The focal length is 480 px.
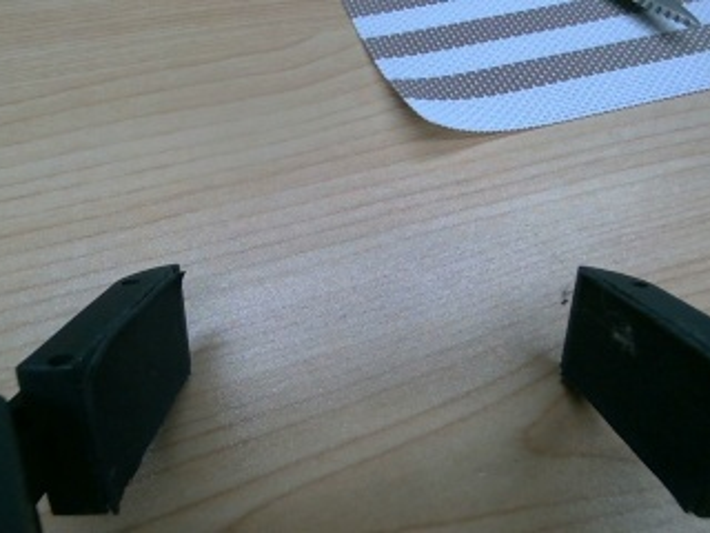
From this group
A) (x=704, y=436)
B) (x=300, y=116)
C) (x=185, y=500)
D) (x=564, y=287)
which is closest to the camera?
(x=704, y=436)

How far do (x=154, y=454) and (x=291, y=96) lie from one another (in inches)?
3.97

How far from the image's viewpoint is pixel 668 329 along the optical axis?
70 millimetres

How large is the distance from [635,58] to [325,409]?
14.3 cm

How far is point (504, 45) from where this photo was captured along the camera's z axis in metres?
0.154

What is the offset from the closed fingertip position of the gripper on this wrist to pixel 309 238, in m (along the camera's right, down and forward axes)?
(-0.015, -0.014, 0.003)

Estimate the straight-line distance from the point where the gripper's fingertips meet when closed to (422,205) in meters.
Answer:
0.029

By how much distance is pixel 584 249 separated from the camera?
0.120 m

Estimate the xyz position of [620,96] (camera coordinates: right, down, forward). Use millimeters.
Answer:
(77, -50, 145)

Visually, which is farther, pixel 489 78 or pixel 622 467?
pixel 489 78

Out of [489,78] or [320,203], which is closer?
[320,203]

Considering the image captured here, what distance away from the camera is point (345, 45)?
0.496 feet

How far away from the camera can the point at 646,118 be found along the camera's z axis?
5.57 inches

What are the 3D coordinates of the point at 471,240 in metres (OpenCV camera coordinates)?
(0.028, -0.006, 0.119)

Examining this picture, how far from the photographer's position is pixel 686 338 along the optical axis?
0.221 ft

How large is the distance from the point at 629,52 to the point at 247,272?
13.7cm

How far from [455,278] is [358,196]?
3.2cm

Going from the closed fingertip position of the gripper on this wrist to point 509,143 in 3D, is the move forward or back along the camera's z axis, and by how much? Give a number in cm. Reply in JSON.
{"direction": "forward", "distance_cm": 2.1}

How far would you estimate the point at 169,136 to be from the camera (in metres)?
0.131

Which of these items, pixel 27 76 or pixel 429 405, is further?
pixel 27 76

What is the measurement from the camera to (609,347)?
0.268ft

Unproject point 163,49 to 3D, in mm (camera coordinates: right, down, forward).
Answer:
(-60, -68, 147)

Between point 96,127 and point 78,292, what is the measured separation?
0.051 metres

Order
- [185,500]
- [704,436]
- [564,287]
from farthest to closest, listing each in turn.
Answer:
1. [564,287]
2. [185,500]
3. [704,436]

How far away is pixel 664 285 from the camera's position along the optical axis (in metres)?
0.116

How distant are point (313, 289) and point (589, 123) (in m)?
0.093

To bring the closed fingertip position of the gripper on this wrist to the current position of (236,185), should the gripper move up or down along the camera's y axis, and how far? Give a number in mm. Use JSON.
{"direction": "up", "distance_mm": 29}
